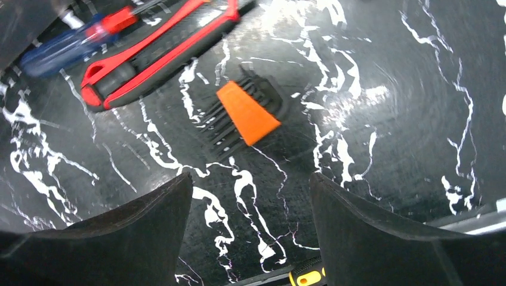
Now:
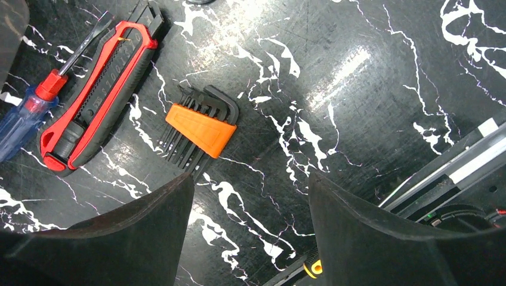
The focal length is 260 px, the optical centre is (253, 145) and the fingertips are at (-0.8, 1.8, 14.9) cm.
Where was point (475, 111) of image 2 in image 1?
[500, 186]
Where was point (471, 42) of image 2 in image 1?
out of view
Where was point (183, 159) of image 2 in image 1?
[217, 136]
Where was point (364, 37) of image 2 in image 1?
[430, 83]
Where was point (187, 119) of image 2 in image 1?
[238, 100]
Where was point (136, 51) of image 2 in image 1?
[216, 18]
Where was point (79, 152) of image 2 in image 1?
[120, 94]
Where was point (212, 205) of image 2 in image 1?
[225, 189]
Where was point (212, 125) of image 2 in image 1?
[258, 114]
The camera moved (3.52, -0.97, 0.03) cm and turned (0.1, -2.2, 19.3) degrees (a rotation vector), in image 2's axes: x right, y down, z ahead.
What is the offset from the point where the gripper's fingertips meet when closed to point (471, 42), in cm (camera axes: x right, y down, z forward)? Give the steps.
Match in image 1: out of view, so can't triangulate
Depth ≈ 18.0 cm
Right of the camera ≈ 15.3 cm
Down from the camera ≈ -7.3 cm
Offset = (right, down, depth) - fingertips = (15.3, -7.3, 18.0) - (-0.8, 1.8, 14.9) = (16.1, -9.1, 3.1) cm
Between the fingers? no
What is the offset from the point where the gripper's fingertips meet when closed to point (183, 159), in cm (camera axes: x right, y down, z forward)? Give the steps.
Match in image 1: (217, 136)
Lens distortion: small
Without the rotation = (217, 136) rotated by (-0.1, 2.2, -19.3) degrees = (226, 147)
Shift in x = 226 - 183 = 43 px
Pixels from centre = 226 - 253 = -27 px
Depth = (focal length · move right - pixels from centre · move ahead) / shift = (260 · 3.52 - (-27) · 0.03) / 43 = (915.2 - (-0.81)) / 43 = 916.01 / 43 = 21.3 cm
Right of the camera = (x - centre x) · depth / focal length = (183 - 253) · 21.3 / 260 = -5.7 cm
Down from the camera = (y - centre y) · depth / focal length = (159 - 145) · 21.3 / 260 = 1.1 cm
Offset = (right, down, depth) - fingertips = (-5.7, 1.1, 21.3) - (-0.8, 1.8, 14.9) = (-4.9, -0.7, 6.4) cm
Between the fingers? no
